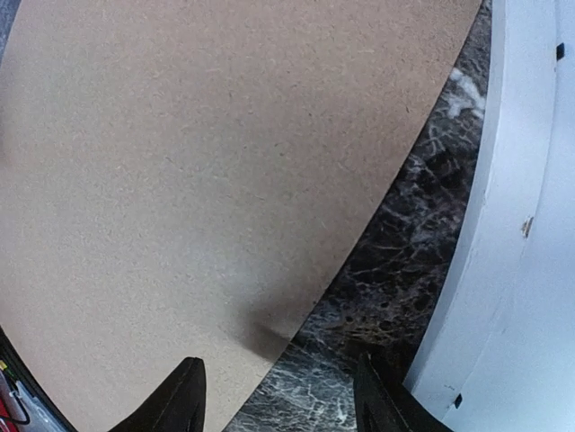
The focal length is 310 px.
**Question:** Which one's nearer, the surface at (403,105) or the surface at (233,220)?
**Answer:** the surface at (403,105)

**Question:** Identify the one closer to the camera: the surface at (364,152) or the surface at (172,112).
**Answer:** the surface at (364,152)

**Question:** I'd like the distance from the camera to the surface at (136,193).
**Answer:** 11.8 centimetres

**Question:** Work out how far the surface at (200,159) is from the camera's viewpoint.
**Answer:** 10.4 centimetres

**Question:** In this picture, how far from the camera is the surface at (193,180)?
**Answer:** 10.6 centimetres

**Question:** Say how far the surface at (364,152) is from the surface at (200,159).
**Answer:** 5.5 centimetres

